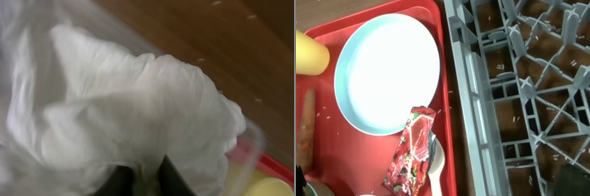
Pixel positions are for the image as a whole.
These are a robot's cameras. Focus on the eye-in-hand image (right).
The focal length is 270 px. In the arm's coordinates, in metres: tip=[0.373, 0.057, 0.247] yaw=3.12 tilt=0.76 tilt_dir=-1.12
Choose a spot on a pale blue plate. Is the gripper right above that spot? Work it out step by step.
Pale blue plate: pixel (386, 74)
Going straight down, the gripper lands at: (510, 151)
Offset right in the picture ≈ -0.180 m
Offset up in the picture ≈ 0.112 m
Picture right, in the arm's axes = (cos(yaw), sin(yaw)) = (cos(3.12), sin(3.12)) = (-1.000, 0.022)
Picture up, in the arm's axes = (-sin(yaw), cos(yaw)) = (-0.022, -1.000)
Move = offset right × picture right + offset up × picture up = -0.180 × (-1.000, 0.022) + 0.112 × (-0.022, -1.000) = (0.178, -0.116) m
Target = tip + move = (0.373, 0.057) + (0.178, -0.116) = (0.551, -0.059) m
Length of the move = √(0.178² + (-0.116)²) = 0.212 m
Lined up (within 0.02 m)? 0.212 ≥ 0.02, so no
